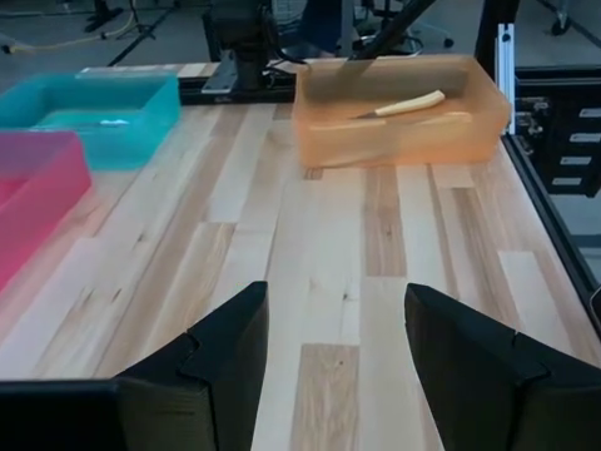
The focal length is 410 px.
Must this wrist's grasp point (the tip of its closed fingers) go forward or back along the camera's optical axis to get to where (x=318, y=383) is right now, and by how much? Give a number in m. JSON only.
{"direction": "forward", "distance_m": 0.194}

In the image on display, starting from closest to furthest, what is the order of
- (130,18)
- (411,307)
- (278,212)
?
(411,307), (278,212), (130,18)

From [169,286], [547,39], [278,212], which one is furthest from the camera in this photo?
[547,39]

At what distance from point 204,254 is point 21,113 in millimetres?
455

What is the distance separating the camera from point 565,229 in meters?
0.404

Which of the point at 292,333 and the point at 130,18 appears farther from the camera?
the point at 130,18

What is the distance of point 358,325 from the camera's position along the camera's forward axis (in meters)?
0.340

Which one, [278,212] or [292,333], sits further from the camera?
[278,212]

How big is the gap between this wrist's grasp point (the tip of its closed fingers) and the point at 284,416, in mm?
214

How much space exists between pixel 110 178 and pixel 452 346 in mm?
543

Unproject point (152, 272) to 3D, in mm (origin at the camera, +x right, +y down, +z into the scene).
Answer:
(-148, 47, 402)

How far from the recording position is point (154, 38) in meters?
3.619

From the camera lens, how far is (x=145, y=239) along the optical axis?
1.439ft

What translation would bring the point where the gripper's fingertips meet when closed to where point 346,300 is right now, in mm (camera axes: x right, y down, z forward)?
(31, 46, 251)

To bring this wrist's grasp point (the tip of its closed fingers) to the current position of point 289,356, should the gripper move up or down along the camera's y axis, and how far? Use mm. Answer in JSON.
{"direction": "down", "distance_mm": 84}

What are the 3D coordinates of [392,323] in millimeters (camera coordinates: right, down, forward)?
(77, 82, 339)

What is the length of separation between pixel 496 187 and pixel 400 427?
30.4cm

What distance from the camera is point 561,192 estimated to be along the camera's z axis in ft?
2.321

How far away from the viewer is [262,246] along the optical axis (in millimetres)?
419

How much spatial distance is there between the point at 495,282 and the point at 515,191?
145mm

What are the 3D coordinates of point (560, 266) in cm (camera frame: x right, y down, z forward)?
(23.9, 3.8, 37.0)

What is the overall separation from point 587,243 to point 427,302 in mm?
1838

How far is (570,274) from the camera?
36.2cm

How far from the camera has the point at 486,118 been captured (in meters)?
0.465

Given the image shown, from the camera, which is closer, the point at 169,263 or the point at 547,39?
the point at 169,263

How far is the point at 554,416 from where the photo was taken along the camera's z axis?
0.053 meters

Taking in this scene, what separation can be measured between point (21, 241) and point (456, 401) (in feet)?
1.532
